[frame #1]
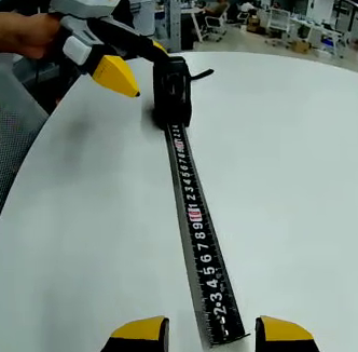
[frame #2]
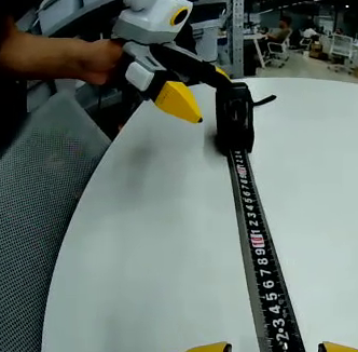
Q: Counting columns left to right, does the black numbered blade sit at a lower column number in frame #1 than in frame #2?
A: Yes.
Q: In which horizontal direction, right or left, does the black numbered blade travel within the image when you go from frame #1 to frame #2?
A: Right.
